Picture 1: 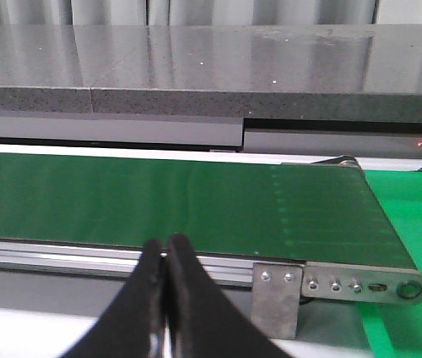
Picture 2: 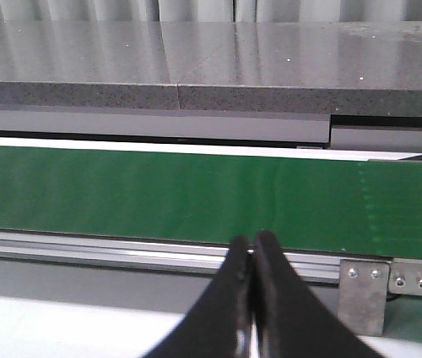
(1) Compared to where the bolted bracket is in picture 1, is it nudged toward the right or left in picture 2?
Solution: right
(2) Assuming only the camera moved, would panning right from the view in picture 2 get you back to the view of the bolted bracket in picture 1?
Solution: yes
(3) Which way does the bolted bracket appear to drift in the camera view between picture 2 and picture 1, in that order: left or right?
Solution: left
